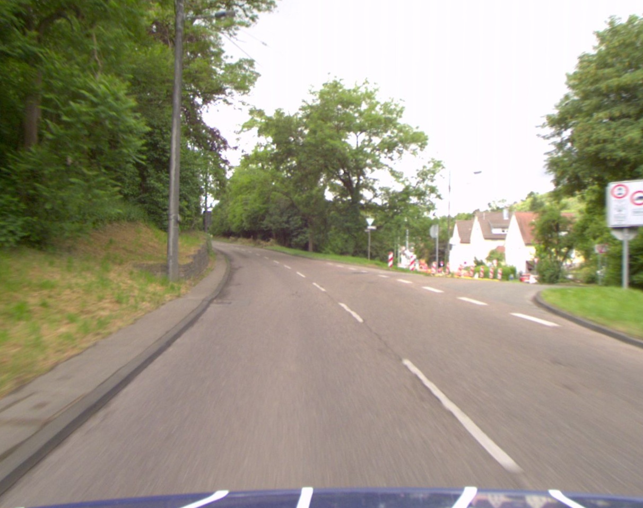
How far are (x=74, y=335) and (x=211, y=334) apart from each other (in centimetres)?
248

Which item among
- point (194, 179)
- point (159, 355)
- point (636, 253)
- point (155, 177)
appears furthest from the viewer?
point (194, 179)

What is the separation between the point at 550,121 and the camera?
29703mm

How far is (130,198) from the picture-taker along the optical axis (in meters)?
22.3

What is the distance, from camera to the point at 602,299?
13.9m

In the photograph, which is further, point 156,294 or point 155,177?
point 155,177

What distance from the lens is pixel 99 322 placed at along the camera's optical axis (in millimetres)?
8508

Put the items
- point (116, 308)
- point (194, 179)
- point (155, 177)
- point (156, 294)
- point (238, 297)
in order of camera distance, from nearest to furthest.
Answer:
1. point (116, 308)
2. point (156, 294)
3. point (238, 297)
4. point (155, 177)
5. point (194, 179)

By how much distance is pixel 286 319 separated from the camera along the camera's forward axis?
10.5 m

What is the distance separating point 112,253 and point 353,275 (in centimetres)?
1097

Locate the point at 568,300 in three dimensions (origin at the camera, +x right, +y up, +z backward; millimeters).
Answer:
(6831, -1281, -13678)

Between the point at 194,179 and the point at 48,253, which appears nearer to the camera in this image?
the point at 48,253

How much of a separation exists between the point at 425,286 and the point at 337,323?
28.0 ft

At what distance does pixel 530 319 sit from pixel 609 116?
66.5 ft

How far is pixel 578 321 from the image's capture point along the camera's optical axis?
31.1 ft

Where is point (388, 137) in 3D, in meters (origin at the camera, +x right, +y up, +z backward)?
(5.52, 9.85, -40.87)

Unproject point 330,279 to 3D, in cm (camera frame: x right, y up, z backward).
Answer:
(33, -107, -2091)

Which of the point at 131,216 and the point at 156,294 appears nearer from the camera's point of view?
the point at 156,294

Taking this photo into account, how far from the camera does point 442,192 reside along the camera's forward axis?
39.2 meters

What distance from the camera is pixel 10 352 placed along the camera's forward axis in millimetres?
6189

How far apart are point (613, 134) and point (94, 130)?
24412 mm

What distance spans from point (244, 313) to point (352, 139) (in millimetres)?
33199

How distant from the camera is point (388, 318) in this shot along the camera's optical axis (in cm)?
1050
